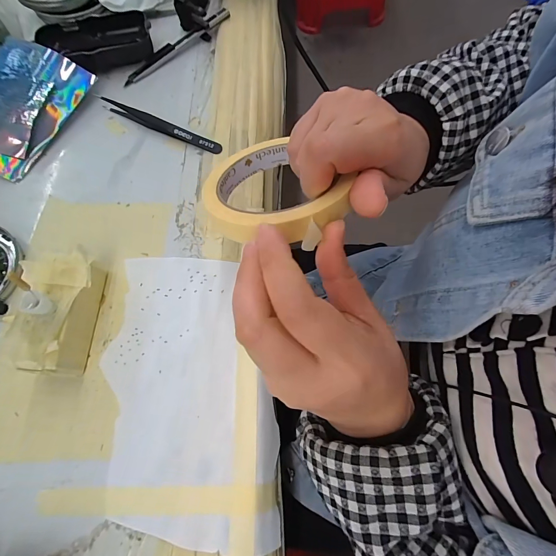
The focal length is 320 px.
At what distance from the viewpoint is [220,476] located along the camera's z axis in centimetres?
20.4

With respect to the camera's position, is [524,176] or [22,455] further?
[22,455]

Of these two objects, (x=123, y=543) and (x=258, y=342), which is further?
(x=123, y=543)

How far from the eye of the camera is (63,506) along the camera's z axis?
0.20m

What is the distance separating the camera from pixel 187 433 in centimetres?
21.3

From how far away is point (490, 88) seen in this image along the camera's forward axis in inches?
9.49

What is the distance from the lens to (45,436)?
0.22 meters

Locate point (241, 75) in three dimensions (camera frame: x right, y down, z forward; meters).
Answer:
(-0.036, -0.198, 0.316)

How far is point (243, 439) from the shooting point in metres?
0.21

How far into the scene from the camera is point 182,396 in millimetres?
222

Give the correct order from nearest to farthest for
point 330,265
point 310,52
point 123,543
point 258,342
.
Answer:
point 258,342 → point 330,265 → point 123,543 → point 310,52

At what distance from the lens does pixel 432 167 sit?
0.785 ft

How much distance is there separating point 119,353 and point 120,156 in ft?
0.58

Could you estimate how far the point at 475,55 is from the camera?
25.6 centimetres

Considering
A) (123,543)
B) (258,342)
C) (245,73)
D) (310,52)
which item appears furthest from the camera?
(310,52)

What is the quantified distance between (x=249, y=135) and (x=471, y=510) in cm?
30.8

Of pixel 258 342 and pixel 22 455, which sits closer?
pixel 258 342

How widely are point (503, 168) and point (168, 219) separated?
0.24 m

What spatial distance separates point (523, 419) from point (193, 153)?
0.30 metres

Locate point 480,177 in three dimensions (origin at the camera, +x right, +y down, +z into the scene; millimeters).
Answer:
(126, -63, 202)

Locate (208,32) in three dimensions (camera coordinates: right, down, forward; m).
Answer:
(-0.074, -0.262, 0.346)

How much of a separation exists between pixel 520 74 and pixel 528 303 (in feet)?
0.75
